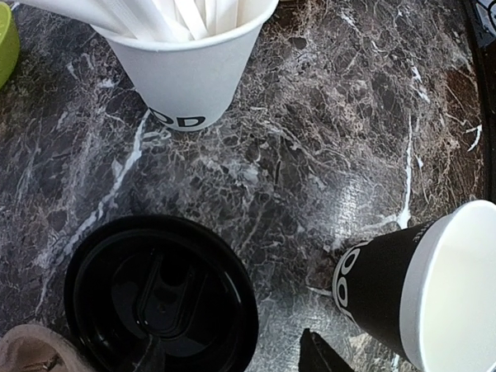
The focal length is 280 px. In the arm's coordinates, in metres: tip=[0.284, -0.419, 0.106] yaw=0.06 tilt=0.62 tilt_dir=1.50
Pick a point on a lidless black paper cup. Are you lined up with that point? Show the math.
Lidless black paper cup: pixel (416, 286)
Spot straight below the gripper: (228, 336)
Gap right in the image ≈ 0.070 m
Gap up in the image ≈ 0.018 m
Image right, in the arm's axes = (cos(yaw), sin(yaw)) = (cos(0.06), sin(0.06)) = (0.998, 0.060)
Image up, in the arm's axes = (-sin(yaw), cos(yaw)) = (-0.060, 0.998)
Move = gap right * image right + gap up * image up = 0.070 * (0.998, 0.060) + 0.018 * (-0.060, 0.998) = (0.069, 0.022) m
Goal = tip + move = (0.284, -0.419) + (0.069, 0.022) = (0.353, -0.397) m
Length of the move = sqrt(0.069^2 + 0.022^2) = 0.072 m
Lined up (within 0.02 m)? 0.072 >= 0.02, so no
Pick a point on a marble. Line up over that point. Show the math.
Marble: pixel (348, 140)
Spot straight below the gripper: (228, 336)
Gap right in the image ≈ 0.104 m
Gap up in the image ≈ 0.120 m
Image right, in the arm's axes = (cos(yaw), sin(yaw)) = (cos(0.06), sin(0.06)) = (0.998, 0.060)
Image up, in the arm's axes = (-sin(yaw), cos(yaw)) = (-0.060, 0.998)
Move = gap right * image right + gap up * image up = 0.104 * (0.998, 0.060) + 0.120 * (-0.060, 0.998) = (0.097, 0.126) m
Goal = tip + move = (0.284, -0.419) + (0.097, 0.126) = (0.381, -0.293) m
Length of the move = sqrt(0.097^2 + 0.126^2) = 0.159 m
Already lined up (within 0.02 m)? 0.159 >= 0.02, so no
